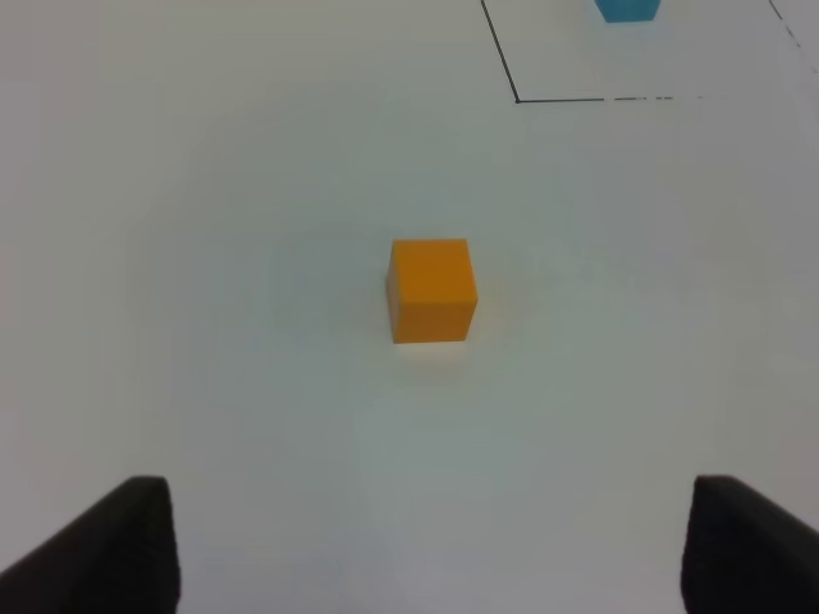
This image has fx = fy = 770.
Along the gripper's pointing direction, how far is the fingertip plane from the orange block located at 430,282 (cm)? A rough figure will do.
25
